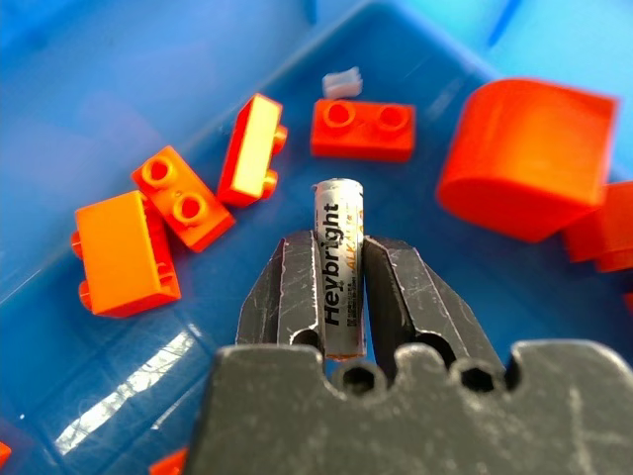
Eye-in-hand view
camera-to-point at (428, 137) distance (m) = 0.14
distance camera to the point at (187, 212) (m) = 0.12
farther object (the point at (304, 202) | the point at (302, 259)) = point at (304, 202)
